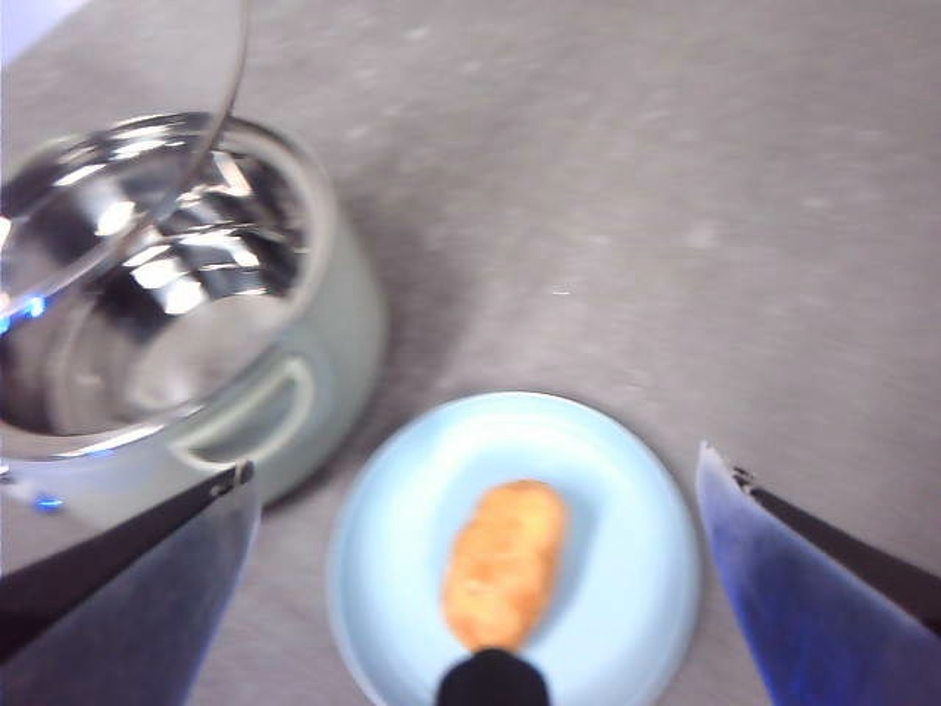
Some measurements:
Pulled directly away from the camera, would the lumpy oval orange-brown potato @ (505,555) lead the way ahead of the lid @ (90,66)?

no

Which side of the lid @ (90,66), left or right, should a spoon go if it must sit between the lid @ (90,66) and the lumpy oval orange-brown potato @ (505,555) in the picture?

right

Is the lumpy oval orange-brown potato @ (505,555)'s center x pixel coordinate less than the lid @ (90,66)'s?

no

